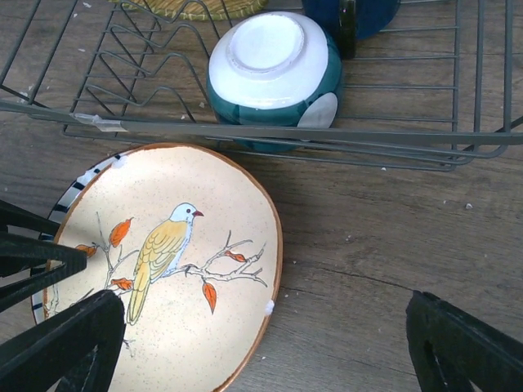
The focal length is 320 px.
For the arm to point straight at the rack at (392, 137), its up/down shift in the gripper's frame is 3 cm up.
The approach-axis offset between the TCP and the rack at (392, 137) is 9 cm.
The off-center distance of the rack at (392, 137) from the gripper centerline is 6 cm to the right.
